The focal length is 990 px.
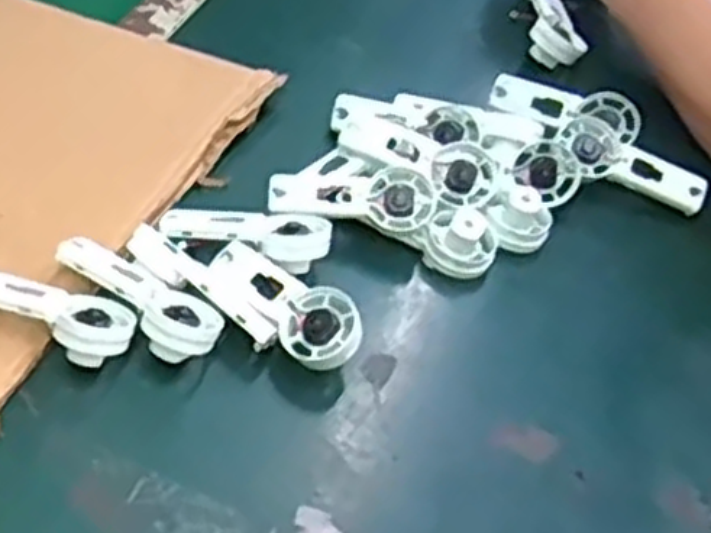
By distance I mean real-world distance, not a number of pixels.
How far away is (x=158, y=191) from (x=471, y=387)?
0.660ft

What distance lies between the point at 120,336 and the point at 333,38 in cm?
31.2

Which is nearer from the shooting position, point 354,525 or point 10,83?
point 354,525

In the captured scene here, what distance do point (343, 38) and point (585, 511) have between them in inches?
14.42

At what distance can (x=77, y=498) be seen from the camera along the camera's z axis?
0.44 metres

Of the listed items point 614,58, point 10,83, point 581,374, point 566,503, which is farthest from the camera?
point 614,58

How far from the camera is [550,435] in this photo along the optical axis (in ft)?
1.68

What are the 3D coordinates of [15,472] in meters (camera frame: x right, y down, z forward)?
(-0.154, 0.094, 0.439)

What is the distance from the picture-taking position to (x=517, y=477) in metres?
0.50

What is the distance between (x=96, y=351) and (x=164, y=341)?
0.109 feet

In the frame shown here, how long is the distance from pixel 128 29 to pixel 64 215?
0.20 metres

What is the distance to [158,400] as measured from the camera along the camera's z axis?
1.584ft

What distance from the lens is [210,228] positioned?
0.54m

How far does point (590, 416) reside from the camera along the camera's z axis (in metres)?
0.53

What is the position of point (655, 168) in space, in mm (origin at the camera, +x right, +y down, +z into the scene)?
(179, -60, 631)

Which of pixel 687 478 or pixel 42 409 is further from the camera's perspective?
pixel 687 478

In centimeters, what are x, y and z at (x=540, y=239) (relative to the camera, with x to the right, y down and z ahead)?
(10.5, -1.6, 59.5)

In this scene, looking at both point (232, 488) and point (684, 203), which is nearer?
point (232, 488)

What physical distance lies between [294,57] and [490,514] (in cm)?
33.5

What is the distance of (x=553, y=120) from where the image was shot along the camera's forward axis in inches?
25.87

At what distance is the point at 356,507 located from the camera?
18.37 inches

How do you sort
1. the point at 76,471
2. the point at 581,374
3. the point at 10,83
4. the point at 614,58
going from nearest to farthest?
the point at 76,471
the point at 581,374
the point at 10,83
the point at 614,58

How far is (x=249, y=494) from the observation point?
0.46 m
